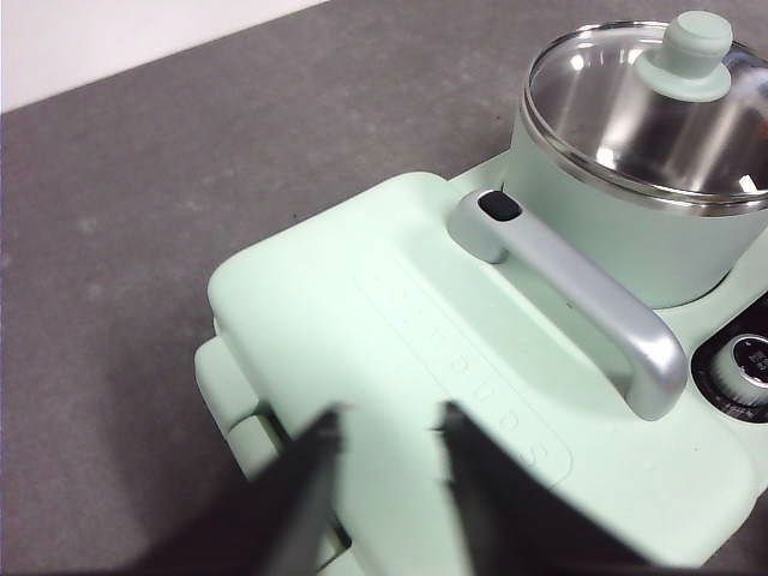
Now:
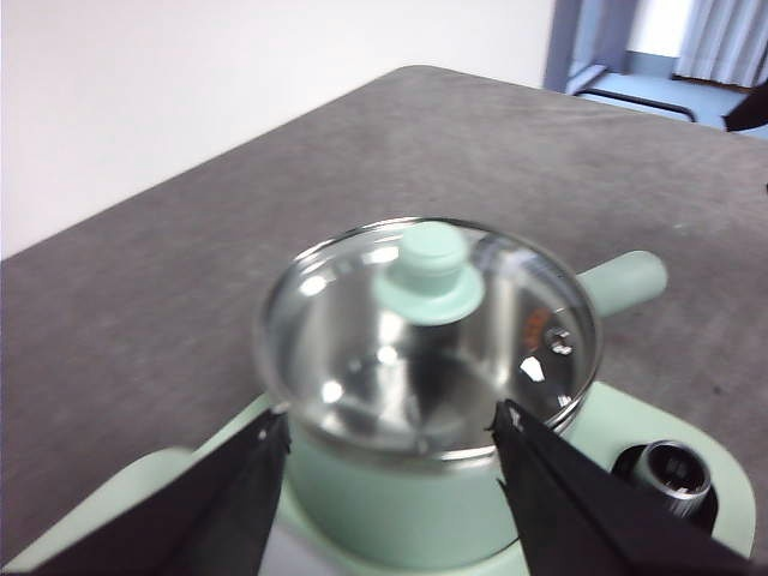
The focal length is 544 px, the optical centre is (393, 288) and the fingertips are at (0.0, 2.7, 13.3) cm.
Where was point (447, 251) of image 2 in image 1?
[715, 36]
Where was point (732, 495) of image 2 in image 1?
out of view
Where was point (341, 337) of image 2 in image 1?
[577, 121]
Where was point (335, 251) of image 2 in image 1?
[603, 38]
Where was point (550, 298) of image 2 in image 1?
out of view
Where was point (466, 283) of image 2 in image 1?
[718, 75]
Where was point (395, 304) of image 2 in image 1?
[652, 78]
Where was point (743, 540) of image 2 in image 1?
out of view
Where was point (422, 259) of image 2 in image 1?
[692, 38]
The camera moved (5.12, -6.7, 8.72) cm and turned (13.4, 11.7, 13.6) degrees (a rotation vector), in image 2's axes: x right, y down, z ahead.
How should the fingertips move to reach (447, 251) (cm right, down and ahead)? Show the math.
In image 1: (715, 36)
Lens distortion: small
Without the rotation = (715, 36) rotated by (-13.4, -11.7, -13.6) degrees = (519, 146)
Parallax in y = 146 − 251 = -105 px
Pixels from centre = 146 − 288 = -142 px
Depth = (focal length × move down − pixels from centre × move ahead) / parallax = (544 × (-6.7) − (-142) × 8.72) / (-105) = (-3644.8 − (-1238.24)) / (-105) = -2406.56 / (-105) = 22.9 cm
Right of the camera = (x − centre x) × depth / focal length = (447 − 393) × 22.9 / 544 = 2.3 cm
Down from the camera = (y − centre y) × depth / focal length = (251 − 288) × 22.9 / 544 = -1.6 cm
From the fingertips = (right, down, depth) − fingertips = (2.3, -1.6, 22.9) − (0.0, 2.7, 13.3) = (2.3, -4.3, 9.6) cm
If I closed now, would that point be between the fingertips? no
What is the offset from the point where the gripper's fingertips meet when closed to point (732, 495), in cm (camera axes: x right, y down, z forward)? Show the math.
In image 1: out of view, so can't triangulate
Depth ≈ 28.5 cm
Right of the camera = (x − centre x) × depth / focal length = (732 − 393) × 28.5 / 544 = 17.8 cm
Down from the camera = (y − centre y) × depth / focal length = (495 − 288) × 28.5 / 544 = 10.8 cm
From the fingertips = (right, down, depth) − fingertips = (17.8, 10.8, 28.5) − (0.0, 2.7, 13.3) = (17.8, 8.1, 15.2) cm
If I closed now, would that point be between the fingertips? no
